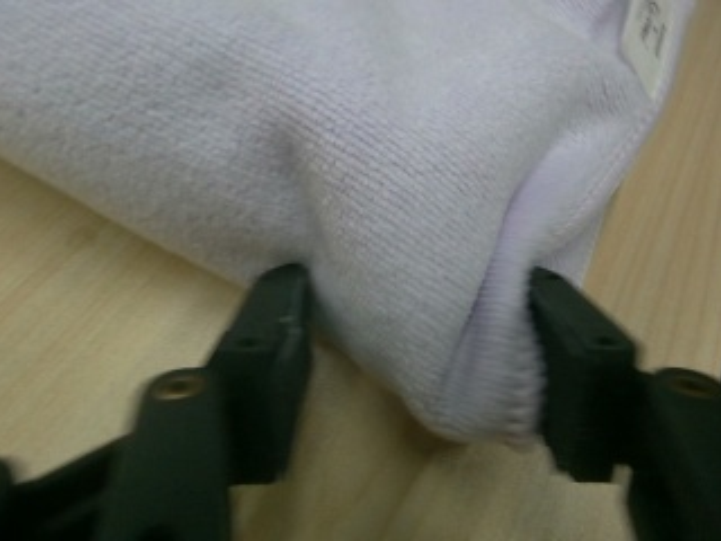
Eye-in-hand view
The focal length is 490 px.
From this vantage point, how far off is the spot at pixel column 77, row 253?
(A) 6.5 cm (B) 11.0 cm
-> (B)
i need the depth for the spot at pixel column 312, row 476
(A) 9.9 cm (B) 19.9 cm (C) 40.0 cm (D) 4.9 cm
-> (A)
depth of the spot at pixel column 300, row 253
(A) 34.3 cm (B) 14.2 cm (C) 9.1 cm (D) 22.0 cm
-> (C)
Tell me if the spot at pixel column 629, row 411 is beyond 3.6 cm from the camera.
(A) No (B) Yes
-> (B)
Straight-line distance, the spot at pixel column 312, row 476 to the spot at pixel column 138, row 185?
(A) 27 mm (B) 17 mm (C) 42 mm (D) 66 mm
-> (D)
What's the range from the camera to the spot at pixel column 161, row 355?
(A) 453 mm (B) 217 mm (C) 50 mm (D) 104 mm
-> (D)
